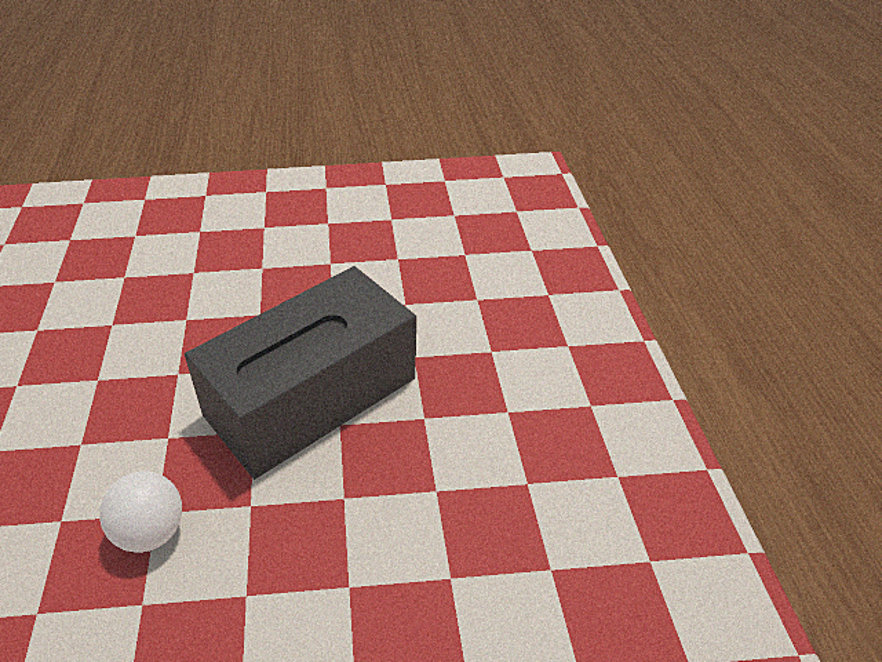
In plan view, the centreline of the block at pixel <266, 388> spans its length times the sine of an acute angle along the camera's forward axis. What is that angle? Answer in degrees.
42°

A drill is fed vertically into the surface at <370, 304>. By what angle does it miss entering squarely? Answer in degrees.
0°

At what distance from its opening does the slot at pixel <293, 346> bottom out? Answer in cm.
0.5 cm

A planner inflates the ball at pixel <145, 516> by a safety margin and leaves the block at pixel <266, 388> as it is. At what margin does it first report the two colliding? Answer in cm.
4.0 cm

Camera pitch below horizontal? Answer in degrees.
44°

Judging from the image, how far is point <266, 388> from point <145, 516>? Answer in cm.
8.7 cm

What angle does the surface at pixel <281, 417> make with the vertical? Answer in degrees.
0°

